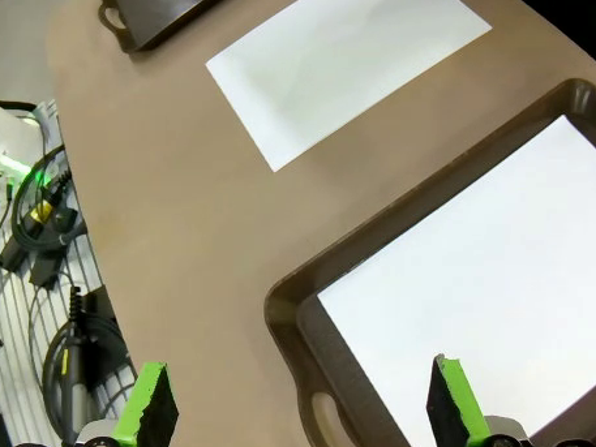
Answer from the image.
Question: The spot at column 294, row 370 closer than the spot at column 517, row 7?
Answer: Yes

Question: Depth check: which is nearer the camera, the sheet @ column 344, row 50 or the spot at column 80, row 287?
Answer: sheet @ column 344, row 50

Question: Please report the distance between the lens and the spot at column 281, row 417. (in m) Just the number.
Answer: 0.409

Question: quick q: the spot at column 8, row 239 under 1 m from the cam?
Answer: Yes

Question: Straight-line distance, the spot at column 541, row 200 to the sheet @ column 344, row 50? (in m) Just the number.
Answer: 0.283

Question: how far away is the spot at column 541, row 200 from the camera in this shot
(in m) Just the number.
Answer: 0.389

